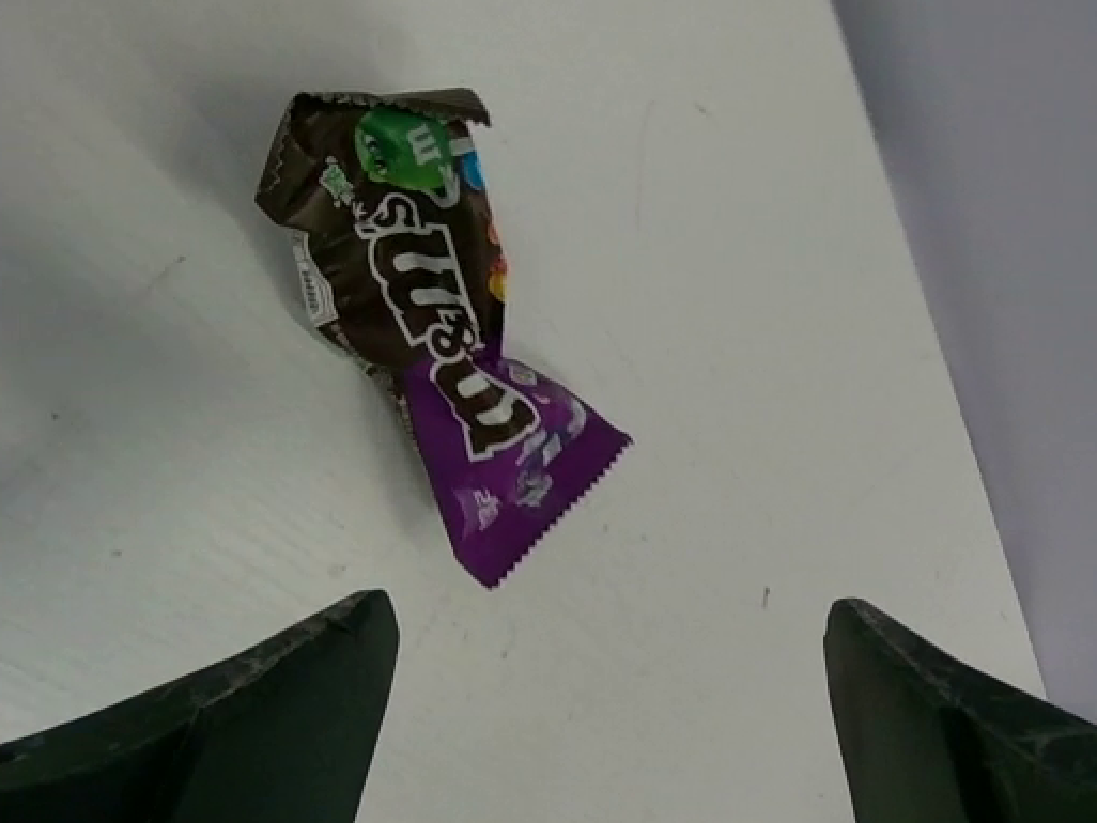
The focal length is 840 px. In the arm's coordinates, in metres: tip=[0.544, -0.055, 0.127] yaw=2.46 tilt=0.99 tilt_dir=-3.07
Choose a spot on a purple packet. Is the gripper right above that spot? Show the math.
Purple packet: at (375, 184)
Spot straight below the gripper: (319, 510)
Offset right in the picture: about 0.005 m
Offset up in the picture: about 0.078 m
Picture right, in the arm's axes = (cos(yaw), sin(yaw)) = (cos(2.46), sin(2.46)) = (-0.777, 0.630)
Picture up, in the arm's axes = (-sin(yaw), cos(yaw)) = (-0.630, -0.777)
Move = offset right * picture right + offset up * picture up = 0.005 * (-0.777, 0.630) + 0.078 * (-0.630, -0.777) = (-0.053, -0.057) m
Target = tip + move = (0.544, -0.055) + (-0.053, -0.057) = (0.491, -0.112) m
Length of the move = sqrt((-0.053)^2 + (-0.057)^2) = 0.078 m
Lined up (within 0.02 m)? 0.078 >= 0.02, so no
